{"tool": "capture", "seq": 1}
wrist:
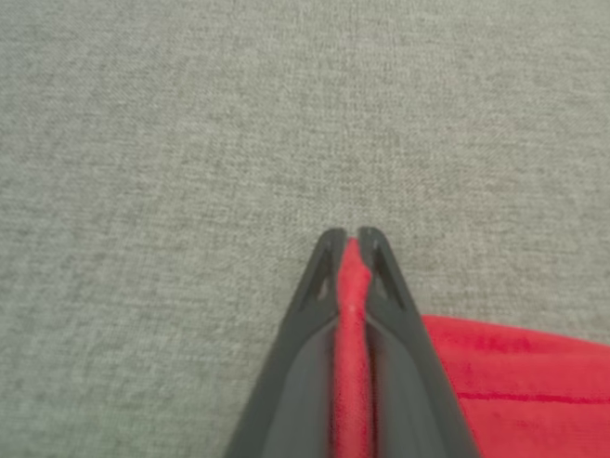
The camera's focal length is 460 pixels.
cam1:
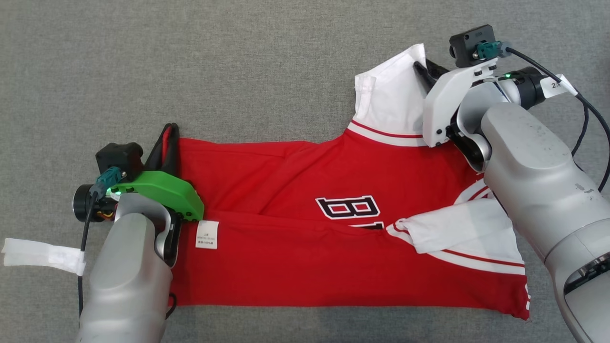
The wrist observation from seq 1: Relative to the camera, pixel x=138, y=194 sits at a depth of ten centimetres.
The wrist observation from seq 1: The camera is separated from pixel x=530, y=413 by eight centimetres.
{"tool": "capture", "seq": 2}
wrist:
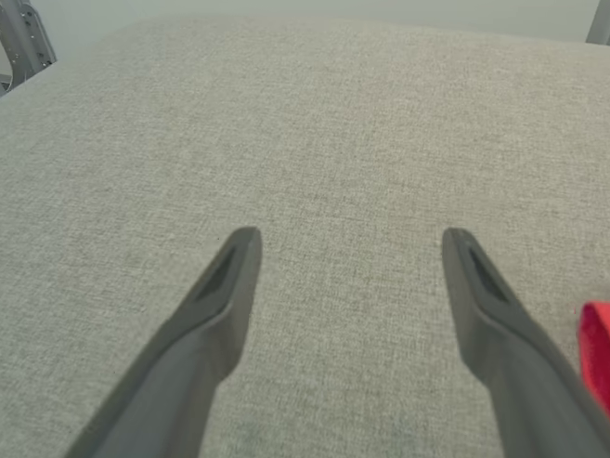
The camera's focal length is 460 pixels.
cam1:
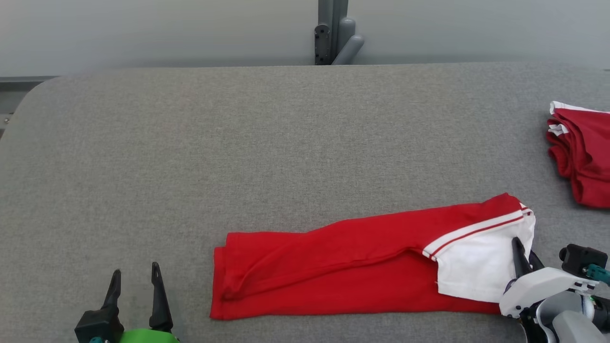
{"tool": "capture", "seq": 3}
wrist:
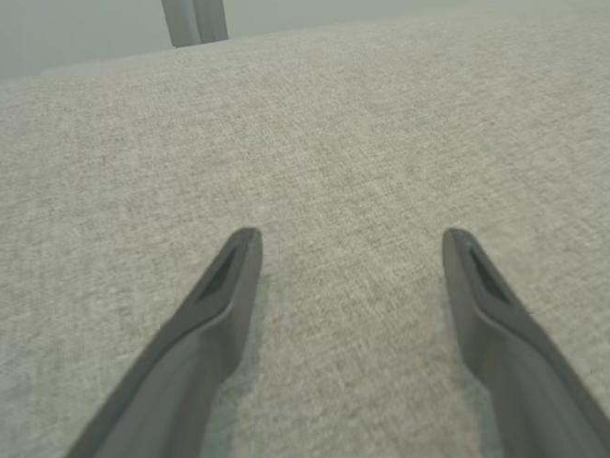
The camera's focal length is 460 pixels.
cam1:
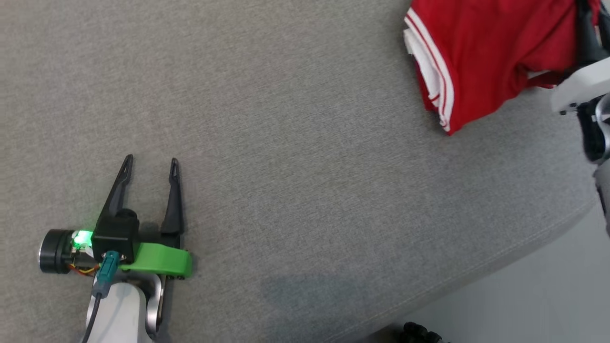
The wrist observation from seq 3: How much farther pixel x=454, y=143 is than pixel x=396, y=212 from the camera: three centimetres.
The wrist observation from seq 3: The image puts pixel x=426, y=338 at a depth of nine centimetres.
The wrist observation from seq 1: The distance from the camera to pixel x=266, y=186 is ten centimetres.
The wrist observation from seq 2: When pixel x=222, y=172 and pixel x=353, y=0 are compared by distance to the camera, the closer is pixel x=222, y=172.
